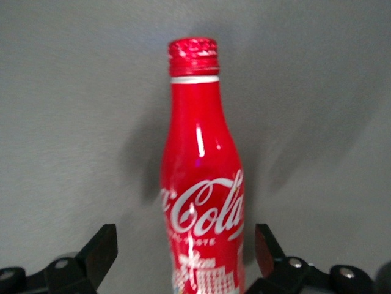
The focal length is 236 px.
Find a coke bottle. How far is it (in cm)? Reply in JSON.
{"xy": [202, 183], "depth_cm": 11.4}
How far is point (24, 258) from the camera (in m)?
0.174
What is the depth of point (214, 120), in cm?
11.7
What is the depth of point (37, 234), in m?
0.170
